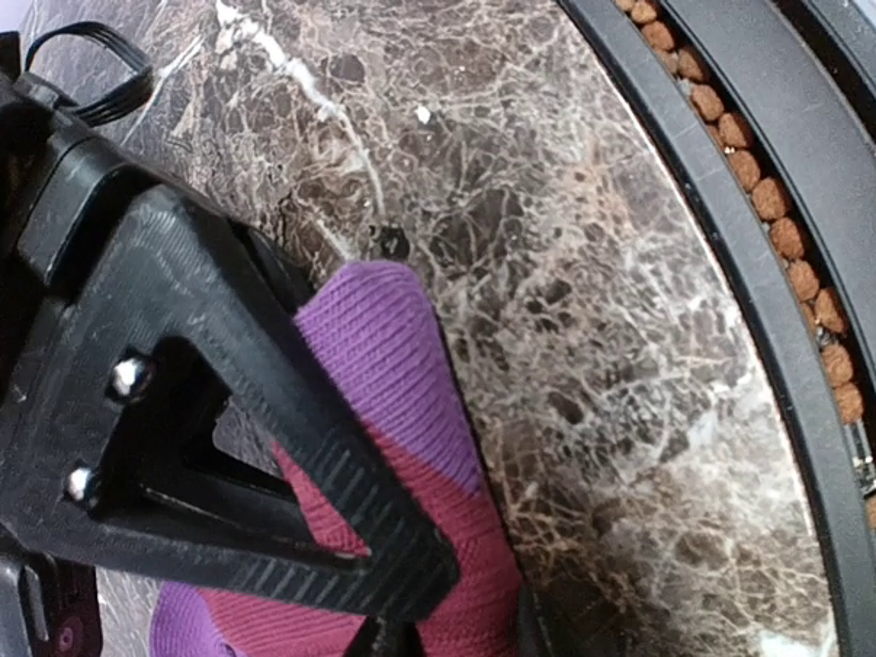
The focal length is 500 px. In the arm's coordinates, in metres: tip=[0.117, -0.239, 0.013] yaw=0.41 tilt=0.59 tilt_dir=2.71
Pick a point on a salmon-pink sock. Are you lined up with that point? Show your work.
Salmon-pink sock: at (369, 327)
Spot straight below the gripper: (465, 615)
Gap right in the image ≈ -0.006 m
Gap up in the image ≈ 0.057 m
Image right, in the arm's axes = (cos(yaw), sin(yaw)) = (cos(0.41), sin(0.41)) = (0.917, 0.399)
Image up, in the arm's axes = (-sin(yaw), cos(yaw)) = (-0.399, 0.917)
Move = gap right × image right + gap up × image up = -0.006 × (0.917, 0.399) + 0.057 × (-0.399, 0.917) = (-0.028, 0.050) m
Goal = tip + move = (0.117, -0.239) + (-0.028, 0.050) = (0.089, -0.189) m
Distance to move = √((-0.028)² + 0.050²) = 0.057 m
Lined up (within 0.02 m)? 0.057 ≥ 0.02, so no
